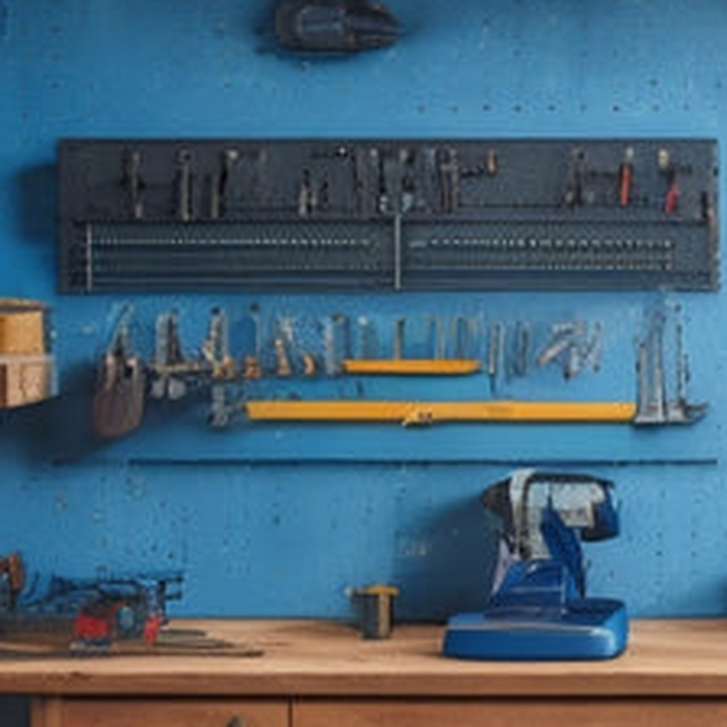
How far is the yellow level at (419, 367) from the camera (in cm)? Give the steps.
Edges: (339, 367), (482, 367)
True size ≈ 28.1 cm
Apparent size = 482 - 339 = 143 px
Focal length ≈ 2640 px
Depth = focal length * true size / apparent size = 2640 * 28.1 / 143 = 518.8 cm
